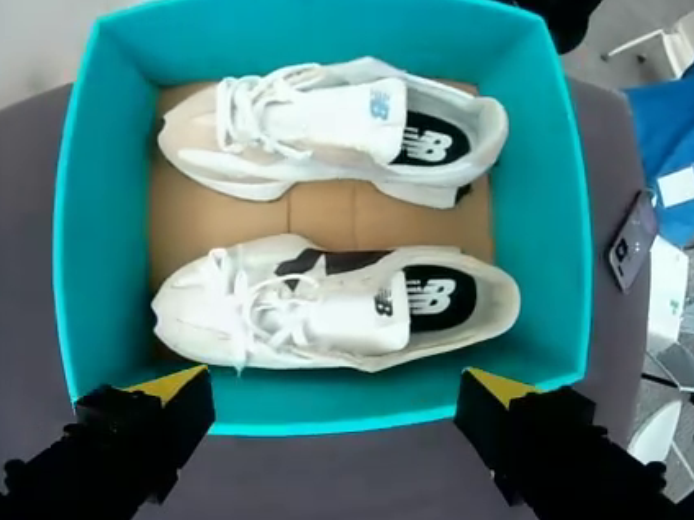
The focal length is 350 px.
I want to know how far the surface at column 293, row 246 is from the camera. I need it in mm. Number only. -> 276
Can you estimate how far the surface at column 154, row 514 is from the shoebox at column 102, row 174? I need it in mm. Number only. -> 408
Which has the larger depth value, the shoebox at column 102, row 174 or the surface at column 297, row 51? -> surface at column 297, row 51
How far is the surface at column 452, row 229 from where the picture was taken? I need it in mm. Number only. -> 334
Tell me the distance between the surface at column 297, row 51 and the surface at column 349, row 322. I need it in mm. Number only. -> 241
